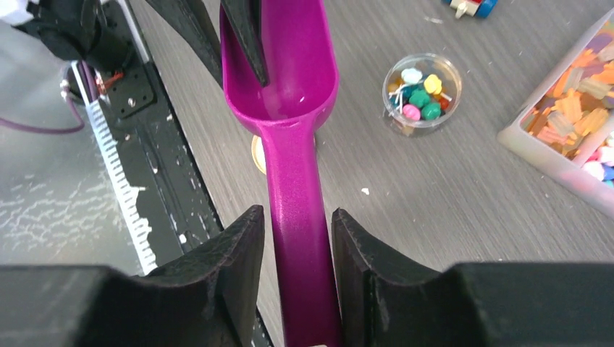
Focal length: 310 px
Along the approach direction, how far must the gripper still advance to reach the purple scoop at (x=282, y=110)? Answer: 6.5 centimetres from the fingertips.
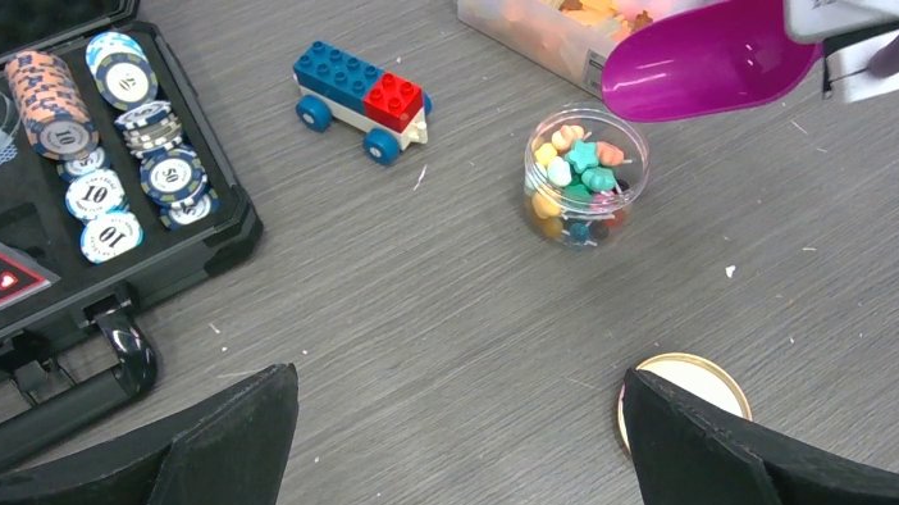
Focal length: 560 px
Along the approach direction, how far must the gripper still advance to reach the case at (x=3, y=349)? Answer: 11.0 centimetres from the fingertips.
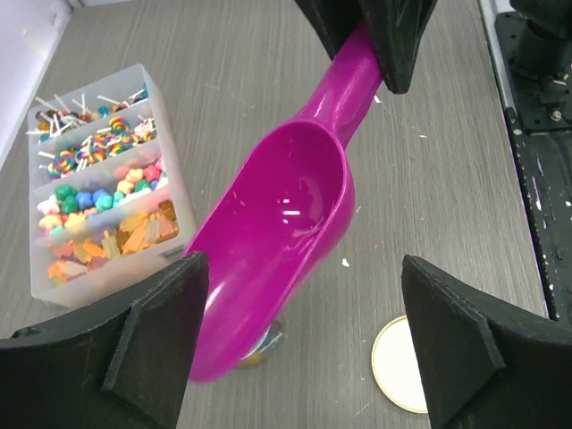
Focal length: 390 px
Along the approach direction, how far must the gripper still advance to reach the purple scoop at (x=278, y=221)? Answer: 4.0 centimetres from the fingertips.
